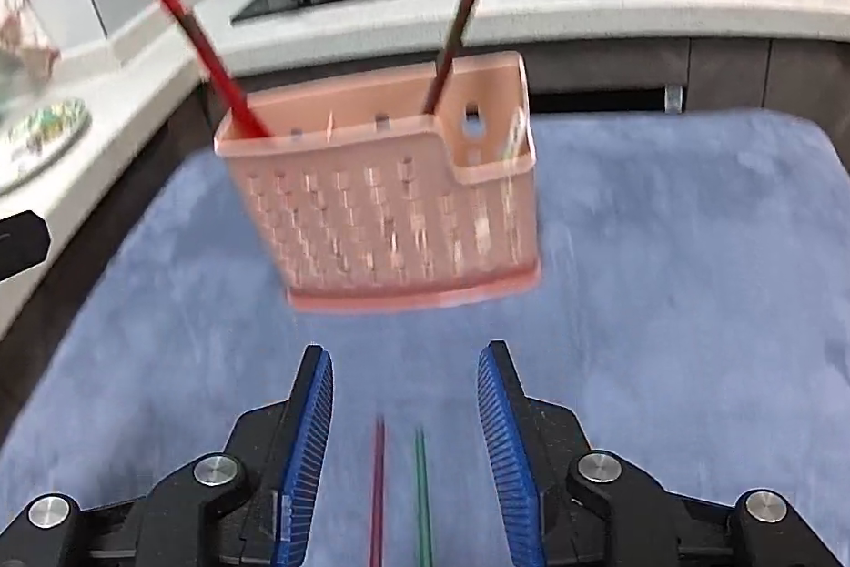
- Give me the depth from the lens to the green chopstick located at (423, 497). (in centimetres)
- 28.6 cm
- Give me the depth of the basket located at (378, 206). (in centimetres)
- 33.3 cm
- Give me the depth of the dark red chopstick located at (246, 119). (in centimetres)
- 35.1 cm
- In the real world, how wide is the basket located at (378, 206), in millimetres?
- 177 mm
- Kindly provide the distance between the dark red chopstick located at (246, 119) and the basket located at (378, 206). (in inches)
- 4.2 in
